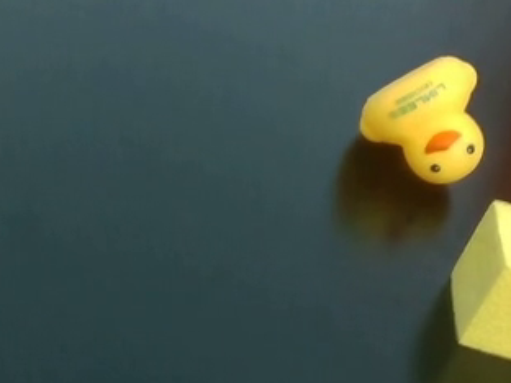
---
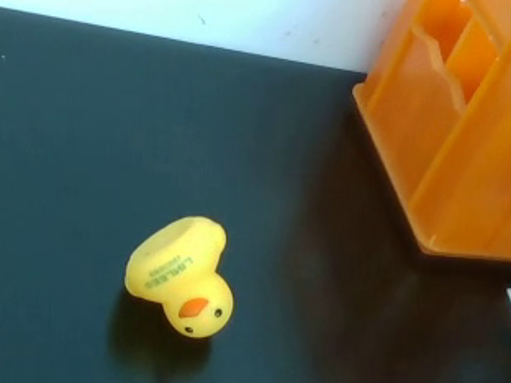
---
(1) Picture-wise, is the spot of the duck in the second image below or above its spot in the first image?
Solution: Below
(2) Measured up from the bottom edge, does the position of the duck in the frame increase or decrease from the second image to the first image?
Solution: Increase
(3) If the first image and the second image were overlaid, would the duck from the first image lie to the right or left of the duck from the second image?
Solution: Right
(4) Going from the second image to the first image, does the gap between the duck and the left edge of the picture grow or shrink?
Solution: Grow
